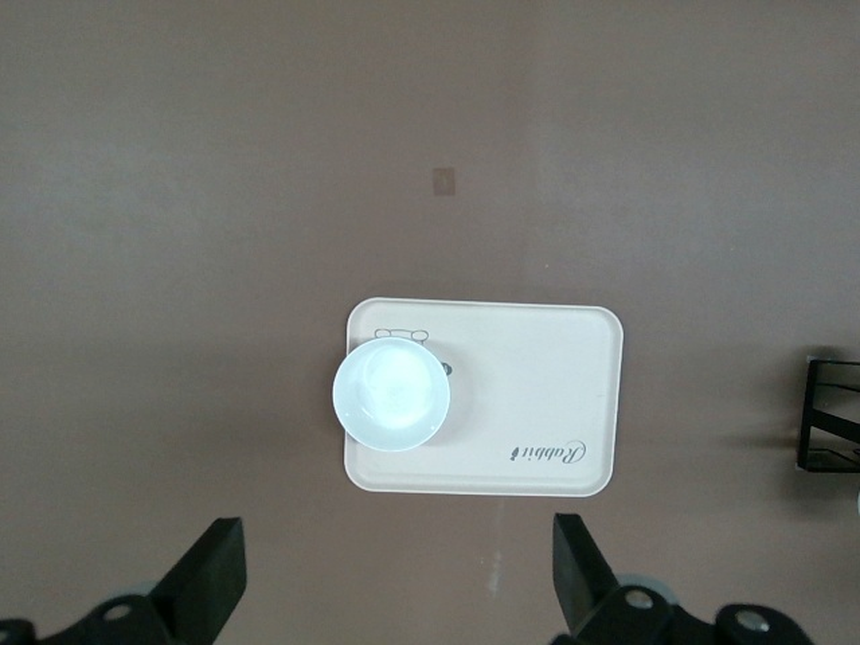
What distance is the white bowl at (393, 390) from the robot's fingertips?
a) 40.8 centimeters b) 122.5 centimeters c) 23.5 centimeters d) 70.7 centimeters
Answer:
a)
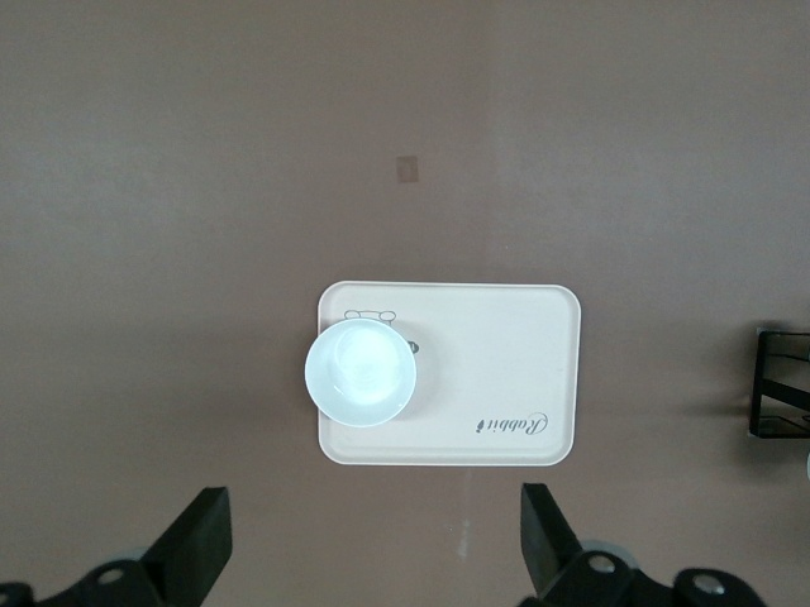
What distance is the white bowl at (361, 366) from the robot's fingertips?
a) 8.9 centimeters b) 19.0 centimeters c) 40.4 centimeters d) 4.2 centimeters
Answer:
c)
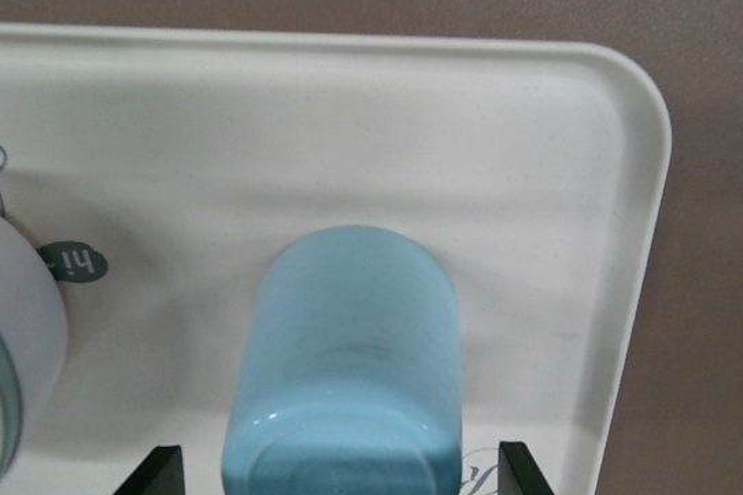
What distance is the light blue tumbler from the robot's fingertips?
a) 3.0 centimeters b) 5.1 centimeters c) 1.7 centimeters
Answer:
b)
